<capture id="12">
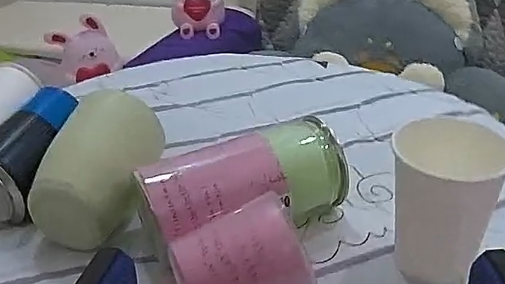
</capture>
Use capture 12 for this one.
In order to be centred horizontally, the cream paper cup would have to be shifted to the left.
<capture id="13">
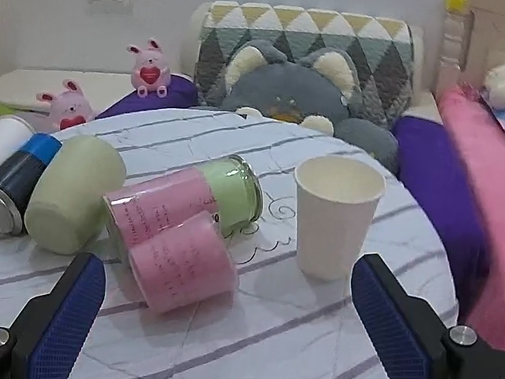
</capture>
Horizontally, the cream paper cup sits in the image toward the right.
